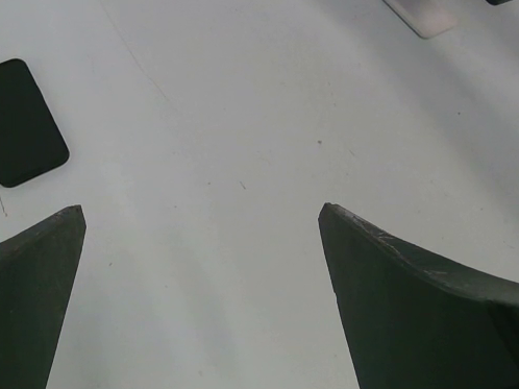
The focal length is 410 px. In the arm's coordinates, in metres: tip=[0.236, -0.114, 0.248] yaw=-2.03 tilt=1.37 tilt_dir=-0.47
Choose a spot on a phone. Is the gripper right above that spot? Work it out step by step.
Phone: at (23, 144)
Going straight down, the gripper lands at: (191, 313)
Error right in the image ≈ -0.175 m
Error up in the image ≈ 0.162 m
Image right, in the arm's axes = (cos(yaw), sin(yaw)) = (cos(-2.03), sin(-2.03)) = (-0.443, -0.896)
Image up, in the arm's axes = (-sin(yaw), cos(yaw)) = (0.896, -0.443)
Move = error right × image right + error up × image up = -0.175 × (-0.443, -0.896) + 0.162 × (0.896, -0.443) = (0.223, 0.085) m
Target = tip + move = (0.236, -0.114) + (0.223, 0.085) = (0.459, -0.029) m
Length of the move = √(0.223² + 0.085²) = 0.239 m
Lined up (within 0.02 m)? 0.239 ≥ 0.02, so no
